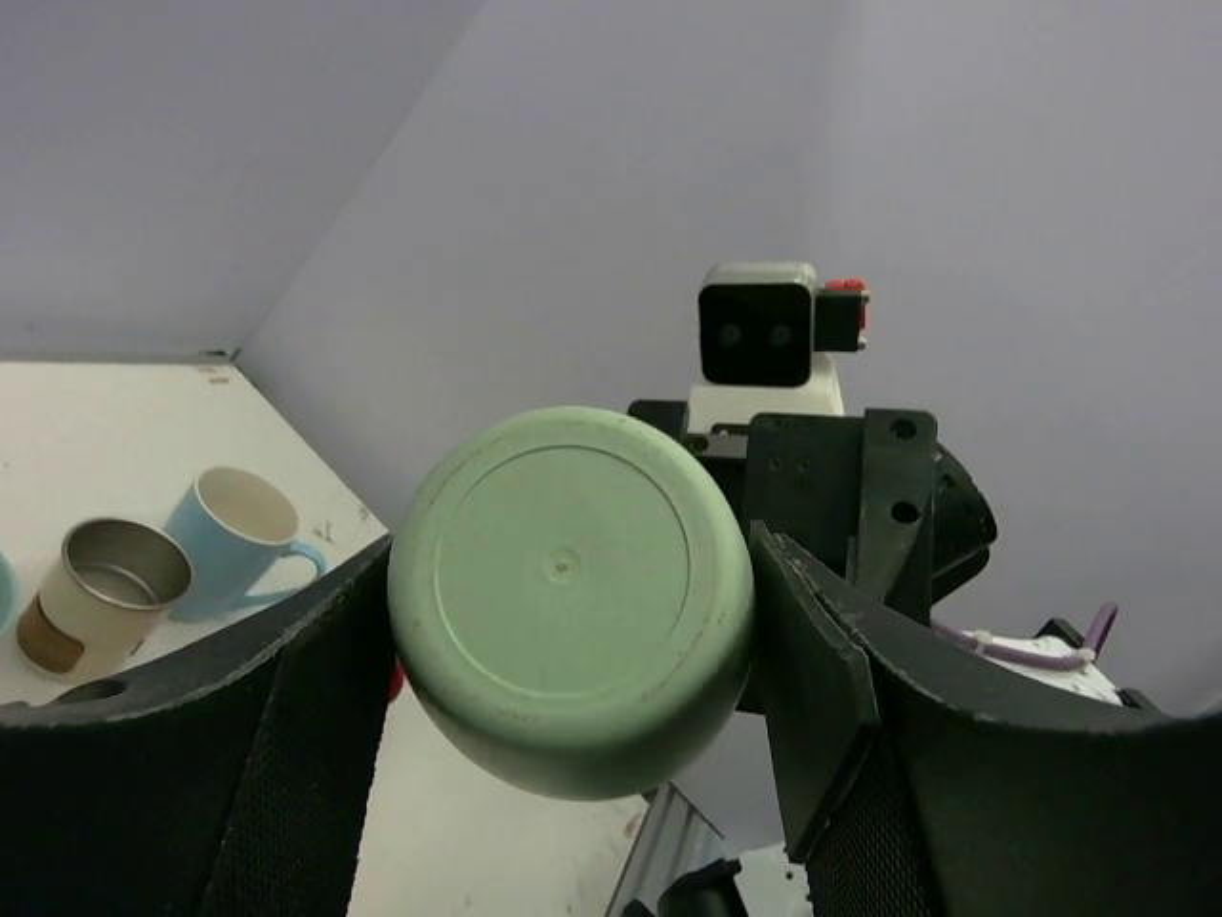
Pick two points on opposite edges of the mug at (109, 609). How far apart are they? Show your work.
Physical span ≈ 6.9 cm
Edges: (55, 563), (144, 639)
Span in pixels = √((144 − 55)² + (639 − 563)²) = 117 px
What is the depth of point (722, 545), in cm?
11.9
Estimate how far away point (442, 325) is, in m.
0.87
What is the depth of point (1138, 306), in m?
0.68
